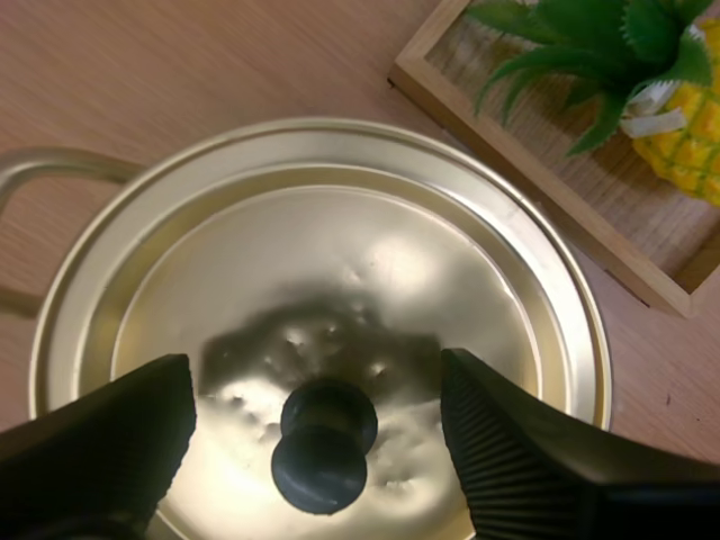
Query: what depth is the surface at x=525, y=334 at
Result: 0.132 m
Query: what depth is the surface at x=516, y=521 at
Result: 0.080 m
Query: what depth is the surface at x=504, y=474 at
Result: 0.086 m
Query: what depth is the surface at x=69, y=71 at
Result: 0.179 m
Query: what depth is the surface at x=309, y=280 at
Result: 0.135 m
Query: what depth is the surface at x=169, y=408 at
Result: 0.115 m
